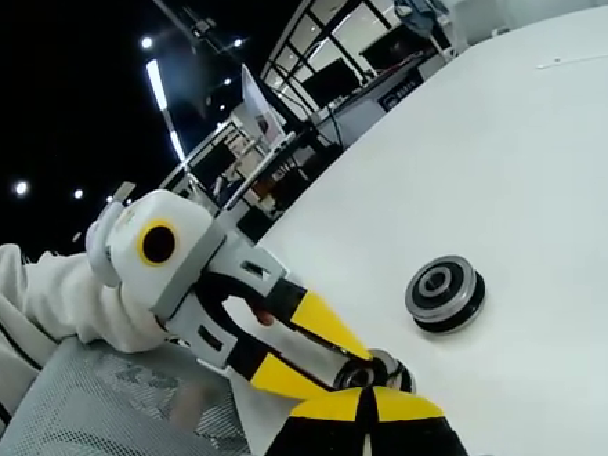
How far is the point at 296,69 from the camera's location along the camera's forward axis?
456.4 centimetres

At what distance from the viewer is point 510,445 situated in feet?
0.21

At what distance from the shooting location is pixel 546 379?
0.237 ft

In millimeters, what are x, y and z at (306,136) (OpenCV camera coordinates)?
(0, -264, 819)

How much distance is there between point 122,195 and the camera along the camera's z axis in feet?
14.12

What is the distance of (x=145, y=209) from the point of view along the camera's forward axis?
0.506 feet

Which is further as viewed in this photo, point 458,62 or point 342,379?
point 458,62

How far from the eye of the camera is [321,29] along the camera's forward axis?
3.63 meters

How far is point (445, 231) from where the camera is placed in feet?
0.64

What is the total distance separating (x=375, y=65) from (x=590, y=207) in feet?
10.80

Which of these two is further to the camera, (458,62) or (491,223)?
(458,62)

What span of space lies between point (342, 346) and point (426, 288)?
0.05m

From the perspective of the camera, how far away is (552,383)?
6.9 cm

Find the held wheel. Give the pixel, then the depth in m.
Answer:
(380, 366), 0.124 m

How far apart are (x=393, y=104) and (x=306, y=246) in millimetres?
1960

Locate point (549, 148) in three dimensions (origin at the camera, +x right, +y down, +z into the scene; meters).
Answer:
(0.186, -0.068, 0.163)

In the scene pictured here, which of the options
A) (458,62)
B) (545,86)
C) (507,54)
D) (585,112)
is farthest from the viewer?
(458,62)

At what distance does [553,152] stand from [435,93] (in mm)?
477
